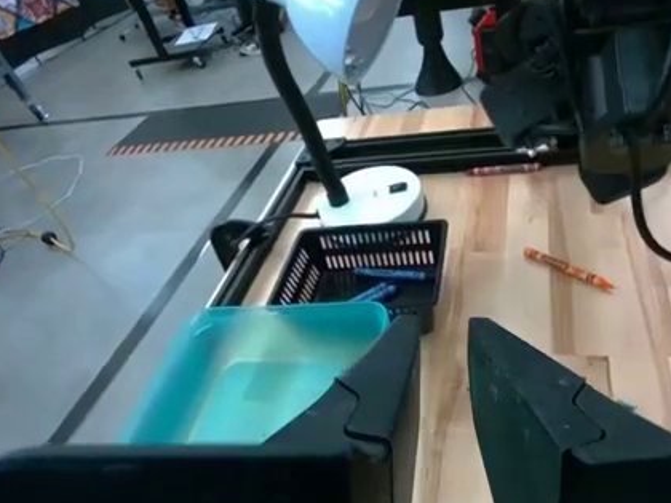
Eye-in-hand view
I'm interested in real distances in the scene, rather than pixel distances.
The segment joining the spot at (163, 299) and the spot at (88, 8) has a length of 471 cm.
The segment joining the spot at (71, 168) and the spot at (123, 291) has a length of 146 cm.
The segment joining the spot at (190, 144) and the spot at (229, 16) has a length of 200 cm.
In this image, the depth of the spot at (635, 494) is roughly 4 cm.
The spot at (163, 299) sits 204 cm from the camera.
The distance between the camera and the spot at (88, 8) comes out to 550 cm.
